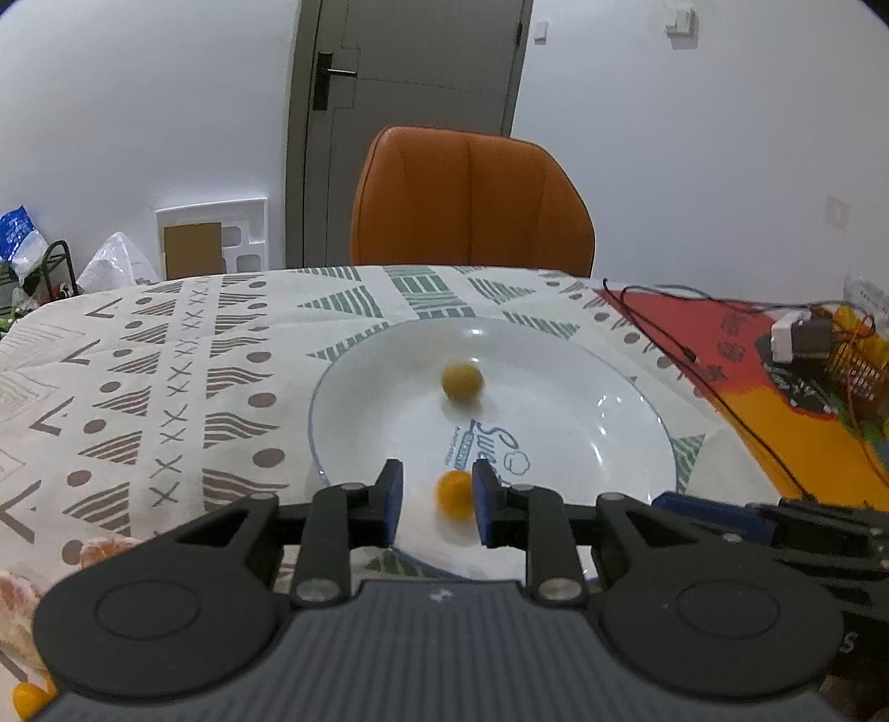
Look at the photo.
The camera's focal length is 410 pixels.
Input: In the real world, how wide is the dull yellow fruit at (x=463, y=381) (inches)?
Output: approx. 1in
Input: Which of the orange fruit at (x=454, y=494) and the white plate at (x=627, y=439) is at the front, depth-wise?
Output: the orange fruit
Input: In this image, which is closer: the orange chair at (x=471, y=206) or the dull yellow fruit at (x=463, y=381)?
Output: the dull yellow fruit
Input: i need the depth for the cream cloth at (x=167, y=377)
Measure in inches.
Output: approx. 10in
